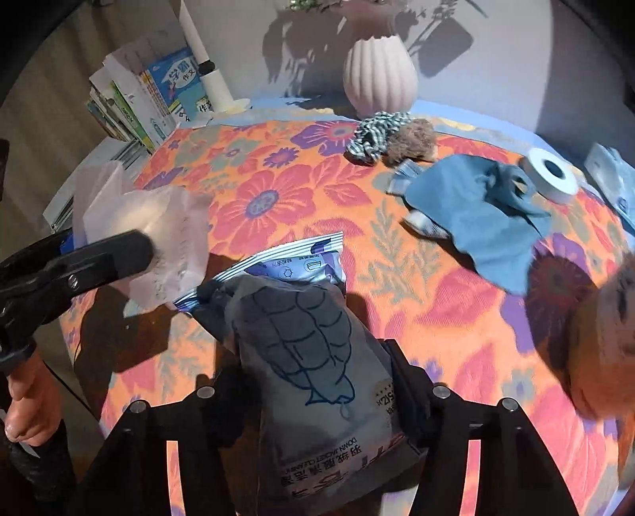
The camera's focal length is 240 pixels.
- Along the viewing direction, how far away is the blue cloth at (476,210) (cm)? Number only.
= 14.5
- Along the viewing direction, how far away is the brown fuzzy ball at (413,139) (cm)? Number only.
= 17.2
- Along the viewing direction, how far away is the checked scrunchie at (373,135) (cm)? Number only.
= 18.0
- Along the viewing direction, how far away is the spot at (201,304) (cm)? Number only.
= 10.5
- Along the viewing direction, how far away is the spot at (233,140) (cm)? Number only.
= 29.5
